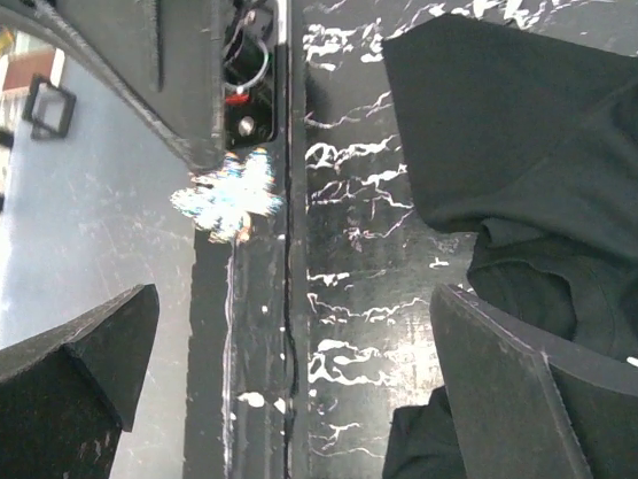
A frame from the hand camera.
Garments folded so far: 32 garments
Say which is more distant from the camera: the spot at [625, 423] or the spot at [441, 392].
The spot at [441, 392]
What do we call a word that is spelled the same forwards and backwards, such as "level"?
A word that reads the same in both directions is called a palindrome.
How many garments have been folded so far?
So far, 32 garments have been folded.
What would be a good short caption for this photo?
A wrist camera looks down past dark gripper parts at crumpled black fabric on a marbled surface.
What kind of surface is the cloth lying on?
It is lying on a shiny dark surface with white, marble-like veins.
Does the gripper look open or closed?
Open, with its fingers apart
